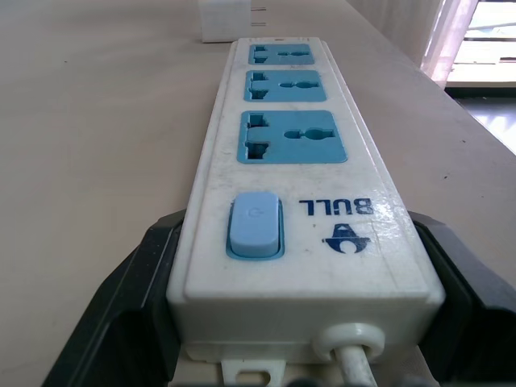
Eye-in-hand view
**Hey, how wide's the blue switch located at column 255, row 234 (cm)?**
~1.1 cm

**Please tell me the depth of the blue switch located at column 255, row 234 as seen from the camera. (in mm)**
~68 mm

